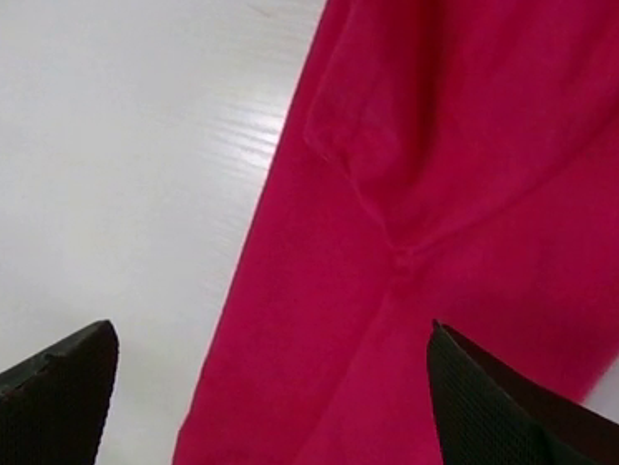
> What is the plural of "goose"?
Geese
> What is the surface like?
A smooth, shiny white surface
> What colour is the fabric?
Deep pinkish red
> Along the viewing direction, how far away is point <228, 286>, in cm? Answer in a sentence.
Point <228, 286> appears at a camera distance of 32.5 cm.
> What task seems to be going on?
The gripper seems to be handling or folding a piece of fabric.
